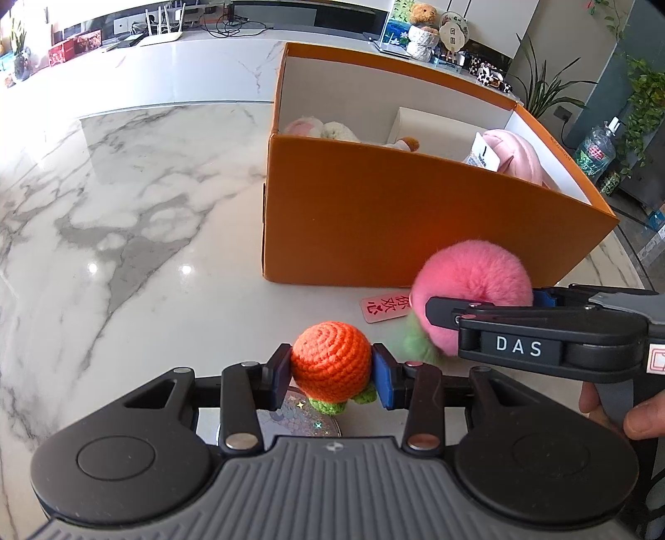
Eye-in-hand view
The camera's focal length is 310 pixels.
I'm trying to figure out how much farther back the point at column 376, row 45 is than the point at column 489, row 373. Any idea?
roughly 40.7 inches
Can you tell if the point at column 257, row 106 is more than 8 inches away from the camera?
yes
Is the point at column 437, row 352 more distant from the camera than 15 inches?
no
